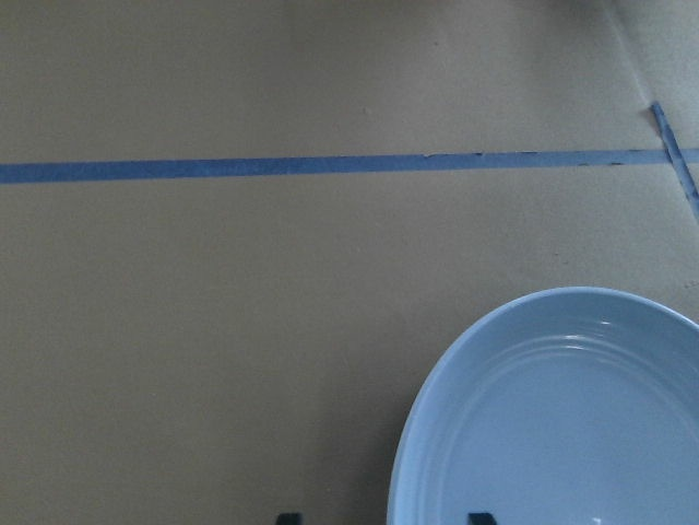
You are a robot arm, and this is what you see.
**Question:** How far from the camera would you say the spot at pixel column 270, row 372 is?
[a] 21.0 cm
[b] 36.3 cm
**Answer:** a

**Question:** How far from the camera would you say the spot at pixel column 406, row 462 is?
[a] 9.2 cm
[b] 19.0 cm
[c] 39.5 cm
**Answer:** b

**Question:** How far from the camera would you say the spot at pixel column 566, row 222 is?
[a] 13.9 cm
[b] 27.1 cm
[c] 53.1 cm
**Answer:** b

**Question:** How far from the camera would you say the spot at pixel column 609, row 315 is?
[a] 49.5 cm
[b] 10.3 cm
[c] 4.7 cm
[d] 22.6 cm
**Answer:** d

